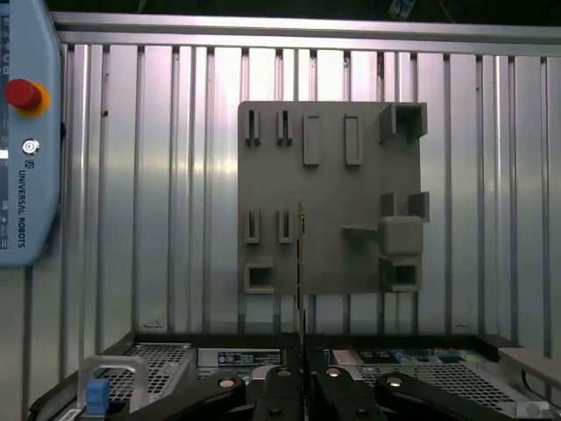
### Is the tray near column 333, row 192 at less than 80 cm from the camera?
Yes

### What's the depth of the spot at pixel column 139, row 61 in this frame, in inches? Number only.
15.8

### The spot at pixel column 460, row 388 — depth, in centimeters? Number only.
28.9

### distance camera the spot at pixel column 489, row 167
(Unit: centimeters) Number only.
40.6

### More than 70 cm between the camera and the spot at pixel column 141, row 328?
No

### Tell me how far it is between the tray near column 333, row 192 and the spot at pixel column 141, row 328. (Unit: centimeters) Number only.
26.3

